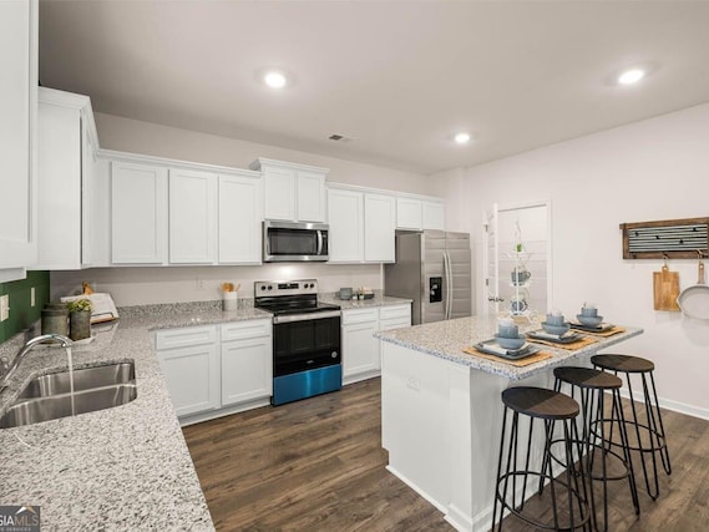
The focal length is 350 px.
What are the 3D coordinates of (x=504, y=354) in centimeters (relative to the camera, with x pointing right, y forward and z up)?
(73, 172, -43)

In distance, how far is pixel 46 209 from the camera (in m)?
1.92

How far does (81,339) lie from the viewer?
2270 millimetres

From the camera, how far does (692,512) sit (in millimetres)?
1918

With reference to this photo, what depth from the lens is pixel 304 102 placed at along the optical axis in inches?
119

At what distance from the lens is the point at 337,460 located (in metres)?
2.48

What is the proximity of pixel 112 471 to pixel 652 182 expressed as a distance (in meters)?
4.45

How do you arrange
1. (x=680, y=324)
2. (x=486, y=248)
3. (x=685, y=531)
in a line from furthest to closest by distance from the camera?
1. (x=486, y=248)
2. (x=680, y=324)
3. (x=685, y=531)

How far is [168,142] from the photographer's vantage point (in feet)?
11.7

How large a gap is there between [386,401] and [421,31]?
2.33 metres

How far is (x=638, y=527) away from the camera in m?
1.82

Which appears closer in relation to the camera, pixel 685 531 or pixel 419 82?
pixel 685 531

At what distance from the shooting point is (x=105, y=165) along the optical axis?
2.96 metres

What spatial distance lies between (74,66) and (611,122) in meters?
4.57

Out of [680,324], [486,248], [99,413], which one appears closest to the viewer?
[99,413]

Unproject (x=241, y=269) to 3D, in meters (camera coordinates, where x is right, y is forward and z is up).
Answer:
(-1.24, 3.91, -0.04)

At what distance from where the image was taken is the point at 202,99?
294 cm

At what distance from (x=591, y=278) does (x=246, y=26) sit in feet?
12.9

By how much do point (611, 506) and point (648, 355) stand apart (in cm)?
205

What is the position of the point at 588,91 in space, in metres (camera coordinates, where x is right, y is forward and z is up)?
(1.89, 2.82, 1.41)

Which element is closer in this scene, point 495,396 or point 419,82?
point 495,396

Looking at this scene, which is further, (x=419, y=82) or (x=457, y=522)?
(x=419, y=82)

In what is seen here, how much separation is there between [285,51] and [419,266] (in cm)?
282
